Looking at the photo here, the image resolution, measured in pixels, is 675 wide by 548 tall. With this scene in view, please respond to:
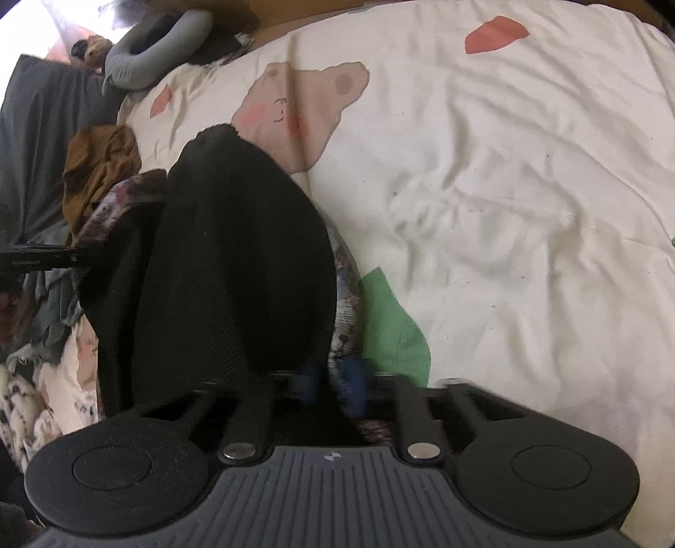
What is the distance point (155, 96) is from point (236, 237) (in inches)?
22.69

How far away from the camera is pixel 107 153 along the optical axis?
1.621 ft

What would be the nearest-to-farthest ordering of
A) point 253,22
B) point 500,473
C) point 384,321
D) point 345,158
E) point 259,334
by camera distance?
point 500,473 < point 259,334 < point 384,321 < point 345,158 < point 253,22

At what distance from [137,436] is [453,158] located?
211mm

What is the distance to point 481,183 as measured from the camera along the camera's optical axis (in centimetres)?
16.8

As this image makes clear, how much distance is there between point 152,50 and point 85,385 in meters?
0.674

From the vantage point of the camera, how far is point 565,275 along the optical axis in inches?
4.98

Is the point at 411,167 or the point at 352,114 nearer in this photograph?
the point at 411,167

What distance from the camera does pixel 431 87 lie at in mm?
209

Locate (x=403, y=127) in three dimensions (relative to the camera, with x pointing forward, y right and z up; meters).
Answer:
(0.211, 0.051, 0.119)

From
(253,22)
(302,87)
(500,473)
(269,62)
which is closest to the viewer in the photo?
(500,473)

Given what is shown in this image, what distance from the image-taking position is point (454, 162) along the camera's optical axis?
0.595 feet

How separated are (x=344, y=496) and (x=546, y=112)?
23.7 cm

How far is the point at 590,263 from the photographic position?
12.1cm

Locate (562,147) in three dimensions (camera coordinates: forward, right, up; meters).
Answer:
(0.144, 0.142, 0.087)

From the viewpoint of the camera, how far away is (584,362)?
11.0 centimetres

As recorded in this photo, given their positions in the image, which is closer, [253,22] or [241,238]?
[241,238]

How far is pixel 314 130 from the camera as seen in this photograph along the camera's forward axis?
260mm

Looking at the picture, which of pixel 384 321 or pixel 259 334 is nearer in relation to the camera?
pixel 259 334

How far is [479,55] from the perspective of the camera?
194mm

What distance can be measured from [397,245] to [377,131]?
10.4cm

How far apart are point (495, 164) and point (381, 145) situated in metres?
0.087

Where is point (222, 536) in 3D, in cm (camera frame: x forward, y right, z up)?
(3.2, -1.7, -3.6)
